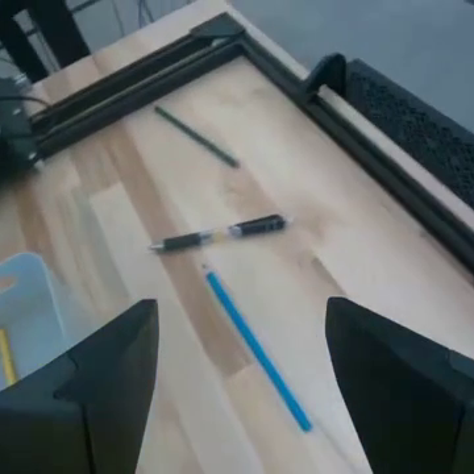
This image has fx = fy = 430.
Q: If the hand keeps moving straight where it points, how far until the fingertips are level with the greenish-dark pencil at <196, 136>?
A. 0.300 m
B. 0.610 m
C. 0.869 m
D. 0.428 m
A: D
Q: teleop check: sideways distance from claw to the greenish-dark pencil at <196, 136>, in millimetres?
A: 17 mm left
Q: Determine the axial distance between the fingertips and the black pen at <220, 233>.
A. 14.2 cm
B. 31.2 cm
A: B
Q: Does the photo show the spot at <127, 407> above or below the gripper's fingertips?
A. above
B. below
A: B
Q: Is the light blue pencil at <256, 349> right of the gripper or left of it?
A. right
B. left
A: A
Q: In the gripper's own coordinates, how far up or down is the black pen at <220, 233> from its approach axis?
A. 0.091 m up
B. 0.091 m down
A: B
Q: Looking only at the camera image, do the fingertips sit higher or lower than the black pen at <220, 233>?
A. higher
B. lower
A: B
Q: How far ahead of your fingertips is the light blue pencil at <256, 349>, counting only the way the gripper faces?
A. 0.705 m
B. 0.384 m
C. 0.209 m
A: C
